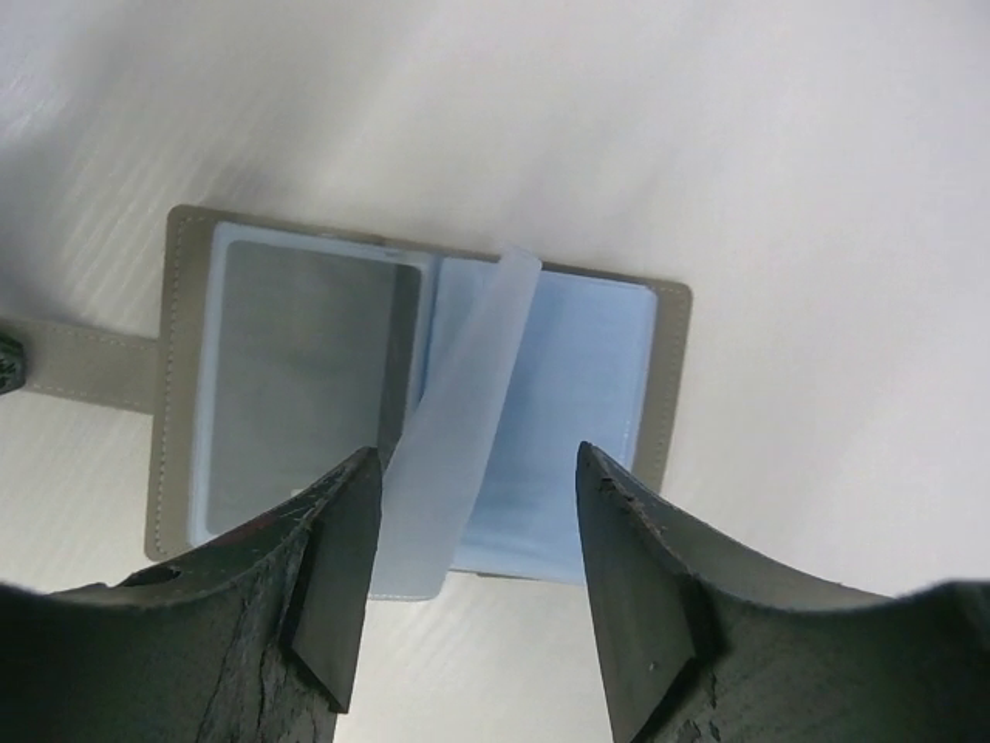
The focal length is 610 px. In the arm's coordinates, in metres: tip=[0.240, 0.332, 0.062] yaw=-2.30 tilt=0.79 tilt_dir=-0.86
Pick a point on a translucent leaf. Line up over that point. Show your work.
Translucent leaf: pixel (457, 449)
Where the gripper would land: (467, 436)
Gap right in the picture ~ -0.003 m
Gap up in the picture ~ -0.004 m
Picture right, in the arm's axes = (cos(yaw), sin(yaw)) = (cos(-2.30), sin(-2.30)) = (-0.666, -0.746)
Picture up, in the arm's axes = (-sin(yaw), cos(yaw)) = (0.746, -0.666)
Move = gap right * picture right + gap up * picture up = -0.003 * (-0.666, -0.746) + (-0.004) * (0.746, -0.666) = (-0.001, 0.005) m
Target = tip + move = (0.240, 0.332) + (-0.001, 0.005) = (0.239, 0.337) m
Length of the move = sqrt((-0.001)**2 + 0.005**2) = 0.005 m
Lined up before the move (within 0.02 m)? 0.005 < 0.02, so yes
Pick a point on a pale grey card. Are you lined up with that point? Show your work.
Pale grey card: pixel (310, 387)
Where the gripper would land: (467, 436)
Gap right in the picture ~ -0.045 m
Gap up in the picture ~ 0.013 m
Picture right, in the arm's axes = (cos(yaw), sin(yaw)) = (cos(-2.30), sin(-2.30)) = (-0.666, -0.746)
Picture up, in the arm's axes = (-sin(yaw), cos(yaw)) = (0.746, -0.666)
Move = gap right * picture right + gap up * picture up = -0.045 * (-0.666, -0.746) + 0.013 * (0.746, -0.666) = (0.040, 0.025) m
Target = tip + move = (0.240, 0.332) + (0.040, 0.025) = (0.280, 0.357) m
Length of the move = sqrt(0.040**2 + 0.025**2) = 0.047 m
Lined up (within 0.02 m)? 0.047 >= 0.02, so no
